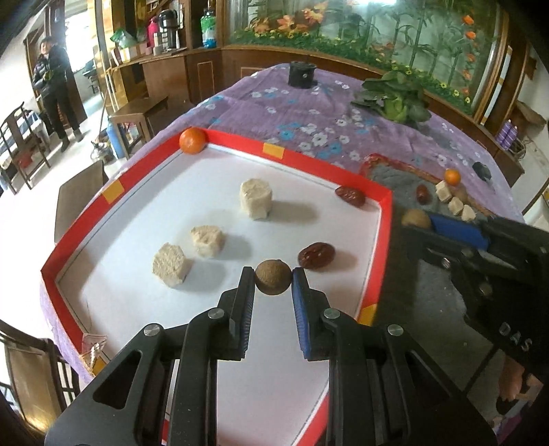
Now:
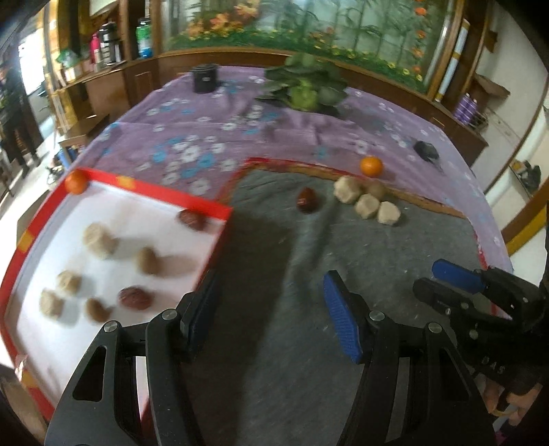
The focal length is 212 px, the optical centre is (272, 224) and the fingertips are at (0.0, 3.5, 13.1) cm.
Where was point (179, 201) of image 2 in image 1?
[337, 177]
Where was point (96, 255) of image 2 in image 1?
[251, 213]
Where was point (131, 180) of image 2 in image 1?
[279, 148]
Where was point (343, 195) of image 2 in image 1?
[442, 195]
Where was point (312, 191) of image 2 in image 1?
[426, 188]
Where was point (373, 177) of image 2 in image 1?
[454, 186]
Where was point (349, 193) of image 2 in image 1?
[447, 194]
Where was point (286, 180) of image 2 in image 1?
[405, 176]
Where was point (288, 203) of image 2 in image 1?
[408, 194]
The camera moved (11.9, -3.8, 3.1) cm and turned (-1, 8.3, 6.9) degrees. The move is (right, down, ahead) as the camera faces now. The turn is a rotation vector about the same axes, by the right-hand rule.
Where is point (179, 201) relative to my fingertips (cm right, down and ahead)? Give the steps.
Same point in image 1: (337, 177)
Lens distortion: too large to triangulate
Estimated depth ≈ 18.5 cm
Right of the camera ≈ -8.7 cm
Down from the camera ≈ -2.1 cm
Offset = (right, down, depth) - fingertips = (-8.7, -2.1, 18.5) - (0.0, 3.5, 13.1) = (-8.7, -5.6, 5.4) cm
Would closing now pinch that exact spot? no
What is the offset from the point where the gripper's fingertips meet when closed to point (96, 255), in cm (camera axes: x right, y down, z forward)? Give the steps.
Same point in image 1: (251, 213)
Lens distortion: too large to triangulate
Estimated depth ≈ 14.2 cm
Right of the camera ≈ -16.1 cm
Down from the camera ≈ 2.8 cm
Offset = (right, down, depth) - fingertips = (-16.1, 2.8, 14.2) - (0.0, 3.5, 13.1) = (-16.1, -0.7, 1.1) cm
Would closing now pinch that exact spot? no
